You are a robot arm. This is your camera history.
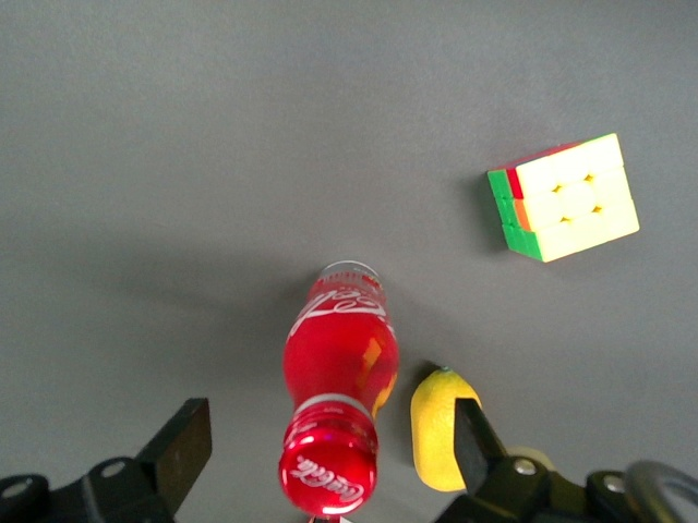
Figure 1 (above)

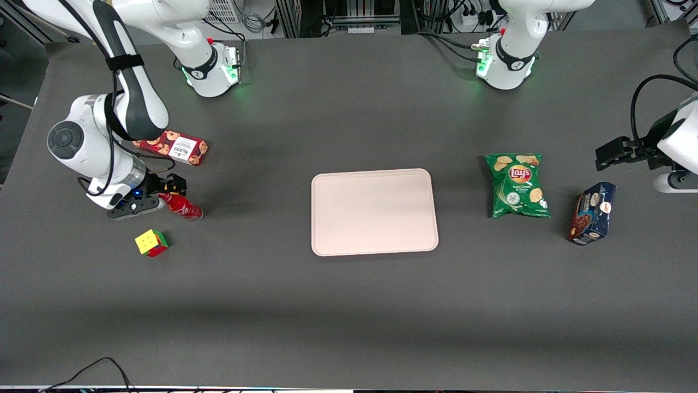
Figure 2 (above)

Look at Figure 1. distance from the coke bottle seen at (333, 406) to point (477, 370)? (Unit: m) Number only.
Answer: 0.209
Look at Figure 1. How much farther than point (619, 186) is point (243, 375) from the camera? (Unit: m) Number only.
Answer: 0.071
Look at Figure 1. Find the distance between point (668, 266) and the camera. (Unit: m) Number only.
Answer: 0.291
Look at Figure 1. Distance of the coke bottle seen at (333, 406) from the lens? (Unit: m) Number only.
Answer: 0.120
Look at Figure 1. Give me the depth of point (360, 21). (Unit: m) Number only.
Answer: 0.263
